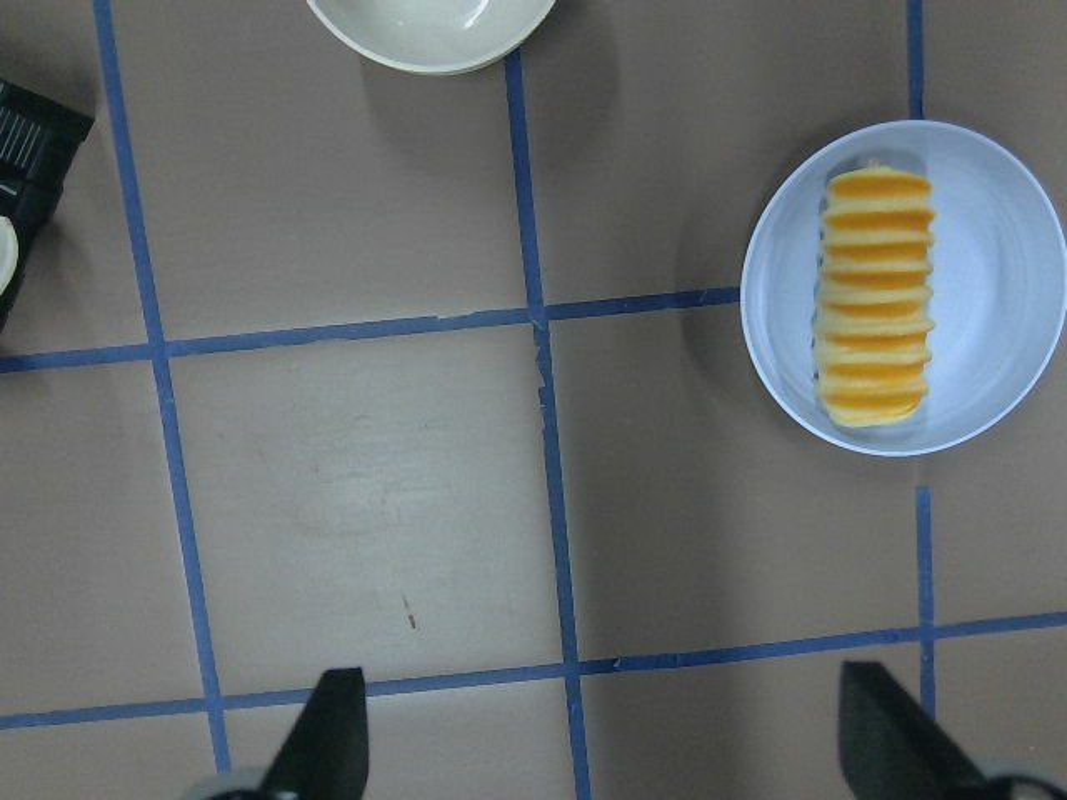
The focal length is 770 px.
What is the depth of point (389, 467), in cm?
49.9
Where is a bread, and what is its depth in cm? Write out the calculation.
Position in the image: (872, 324)
Opposite edges: (873, 165), (873, 424)
Span in the image = 424 − 165 = 259 px
True span ≈ 15.1 cm
Depth = focal length × true span / span in the image = 770 × 15.1 / 259 = 44.9 cm
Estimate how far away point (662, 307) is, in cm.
48.9
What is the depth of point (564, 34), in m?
0.46
